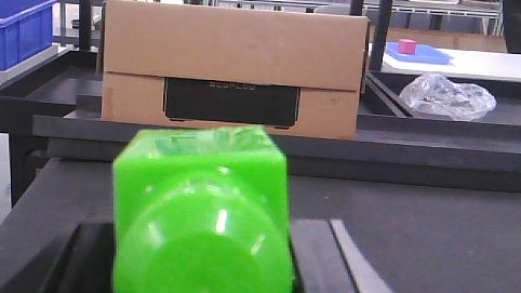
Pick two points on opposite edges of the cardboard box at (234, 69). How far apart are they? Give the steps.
Actual span: about 44.6 cm
Endpoints: (105, 60), (360, 78)
Span in the image = sqrt((360 - 105)^2 + (78 - 60)^2) = 256 px
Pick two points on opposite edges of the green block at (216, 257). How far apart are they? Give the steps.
Actual span: about 2.6 cm
Endpoints: (117, 257), (290, 257)
Span in the image = 290 - 117 = 173 px
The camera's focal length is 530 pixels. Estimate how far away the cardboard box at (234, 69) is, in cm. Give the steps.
Depth = focal length * actual span / span in the image = 530 * 44.6 / 256 = 92.3 cm
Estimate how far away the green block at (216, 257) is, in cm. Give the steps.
Depth = focal length * actual span / span in the image = 530 * 2.6 / 173 = 8.0 cm
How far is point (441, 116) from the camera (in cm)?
161.8
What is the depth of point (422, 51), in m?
2.267
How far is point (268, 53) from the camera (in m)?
0.924
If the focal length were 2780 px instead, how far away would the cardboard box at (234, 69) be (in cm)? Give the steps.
Depth = focal length * actual span / span in the image = 2780 * 44.6 / 256 = 484.3 cm
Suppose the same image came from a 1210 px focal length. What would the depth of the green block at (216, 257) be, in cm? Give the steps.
Depth = focal length * actual span / span in the image = 1210 * 2.6 / 173 = 18.2 cm
